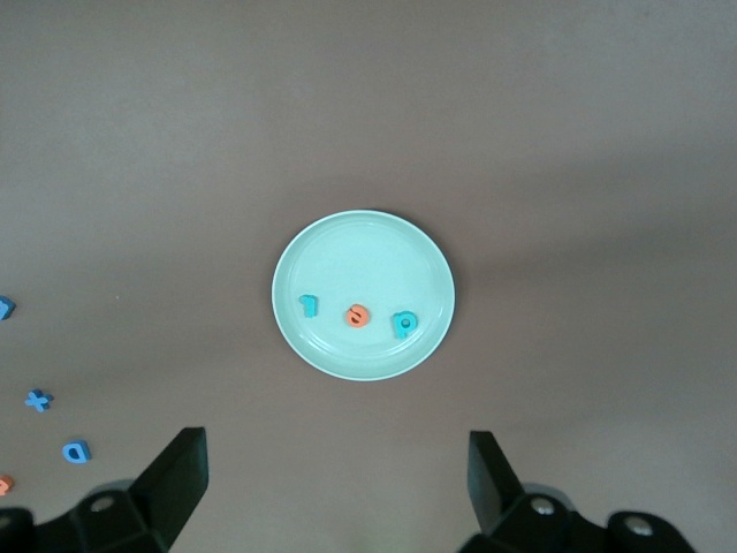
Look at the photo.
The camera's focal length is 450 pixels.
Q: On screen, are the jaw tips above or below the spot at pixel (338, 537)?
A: above
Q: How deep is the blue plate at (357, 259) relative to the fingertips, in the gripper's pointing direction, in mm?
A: 335 millimetres
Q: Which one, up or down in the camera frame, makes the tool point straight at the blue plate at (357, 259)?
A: up
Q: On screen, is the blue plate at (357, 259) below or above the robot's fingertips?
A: above
